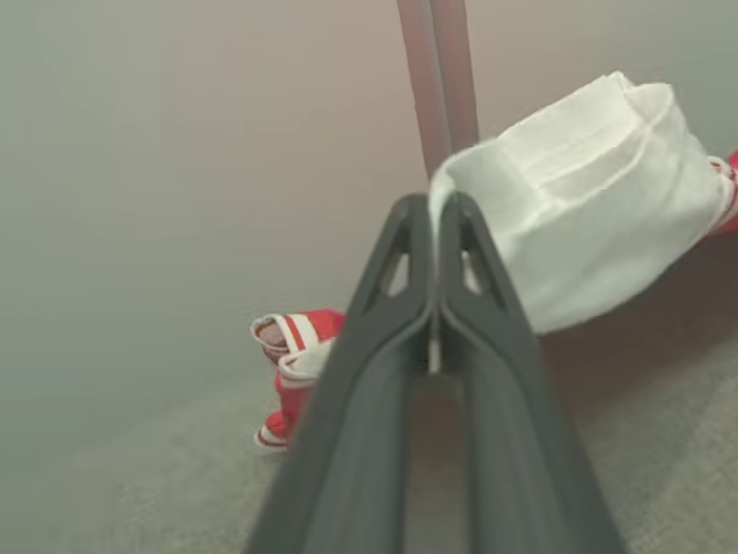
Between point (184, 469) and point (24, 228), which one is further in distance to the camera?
point (24, 228)

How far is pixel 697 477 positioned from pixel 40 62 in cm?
47.0

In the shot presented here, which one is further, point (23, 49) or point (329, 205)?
point (329, 205)

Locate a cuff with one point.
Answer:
[294, 345]

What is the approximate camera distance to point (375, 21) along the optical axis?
517mm

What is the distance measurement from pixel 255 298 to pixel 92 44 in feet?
0.851

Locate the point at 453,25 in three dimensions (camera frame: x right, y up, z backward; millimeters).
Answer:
(76, 228, -554)

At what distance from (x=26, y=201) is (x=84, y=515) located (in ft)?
1.034

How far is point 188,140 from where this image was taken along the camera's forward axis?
515mm

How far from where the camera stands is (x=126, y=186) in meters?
0.517

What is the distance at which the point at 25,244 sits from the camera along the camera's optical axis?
514 millimetres

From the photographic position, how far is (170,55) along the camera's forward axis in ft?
1.568

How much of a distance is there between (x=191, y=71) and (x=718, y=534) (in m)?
0.447

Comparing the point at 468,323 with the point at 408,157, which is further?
the point at 408,157

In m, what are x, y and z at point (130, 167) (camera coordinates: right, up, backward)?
(-0.187, 0.087, -0.511)

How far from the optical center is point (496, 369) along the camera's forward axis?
0.075m

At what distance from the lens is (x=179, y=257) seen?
0.563 meters

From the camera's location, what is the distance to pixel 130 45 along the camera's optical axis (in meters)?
0.465
